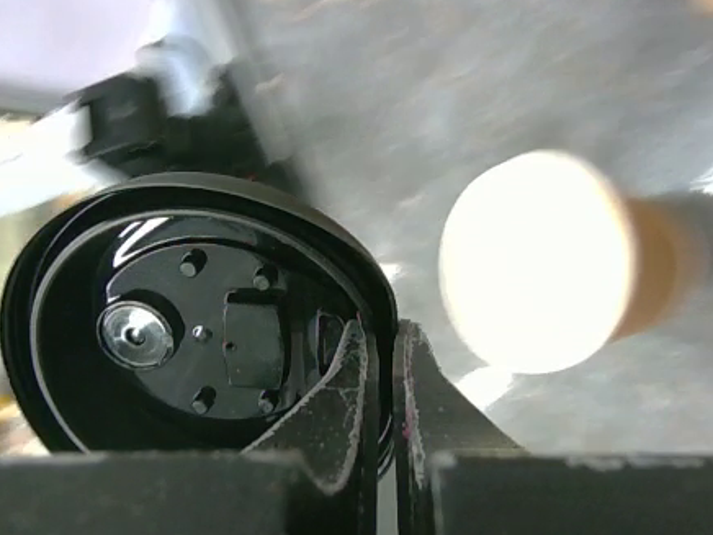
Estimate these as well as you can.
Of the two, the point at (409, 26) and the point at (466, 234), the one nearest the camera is the point at (466, 234).
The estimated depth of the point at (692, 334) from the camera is 0.294 m.
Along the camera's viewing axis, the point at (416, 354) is 0.120 m out.
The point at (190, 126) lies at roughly 0.580 m from the camera.
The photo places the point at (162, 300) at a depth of 0.156 m.
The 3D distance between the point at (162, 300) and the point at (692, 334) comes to 0.249 m.
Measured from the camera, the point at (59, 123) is 0.527 m away.
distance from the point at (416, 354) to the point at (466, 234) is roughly 0.173 m
